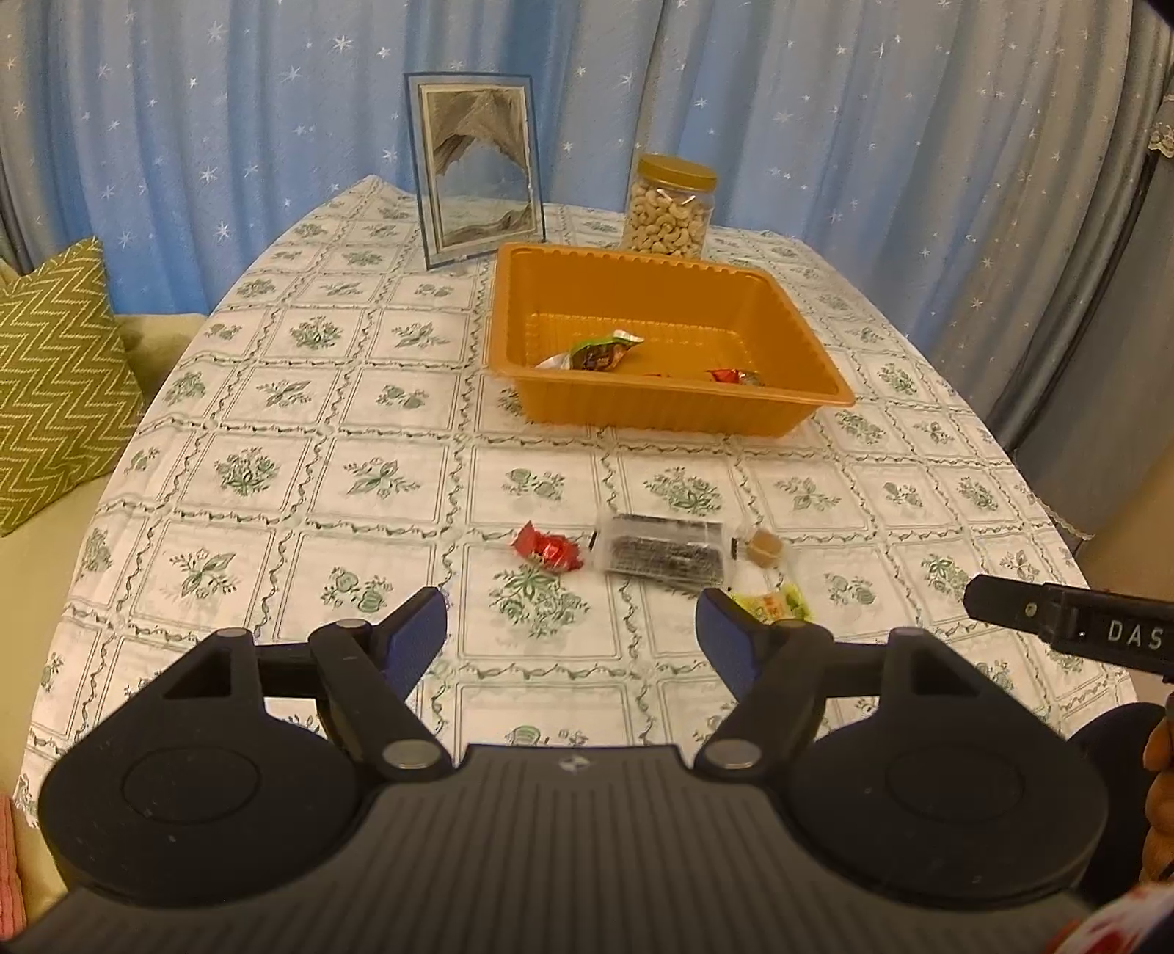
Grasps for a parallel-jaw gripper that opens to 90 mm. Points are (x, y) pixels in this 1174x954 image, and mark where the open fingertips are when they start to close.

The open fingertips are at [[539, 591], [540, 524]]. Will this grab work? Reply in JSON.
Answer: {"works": true}

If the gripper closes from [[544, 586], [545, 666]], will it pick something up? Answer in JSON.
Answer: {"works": false, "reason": "misses"}

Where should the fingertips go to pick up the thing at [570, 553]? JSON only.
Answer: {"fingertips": [[541, 586], [550, 531]]}

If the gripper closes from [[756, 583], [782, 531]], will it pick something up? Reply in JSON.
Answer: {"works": true}

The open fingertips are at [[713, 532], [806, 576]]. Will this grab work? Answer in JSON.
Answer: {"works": false, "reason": "blocked"}

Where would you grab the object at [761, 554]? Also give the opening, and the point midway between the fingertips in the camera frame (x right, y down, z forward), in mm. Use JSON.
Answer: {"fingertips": [[760, 584], [764, 520]], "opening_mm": 54, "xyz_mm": [120, 55, 331]}

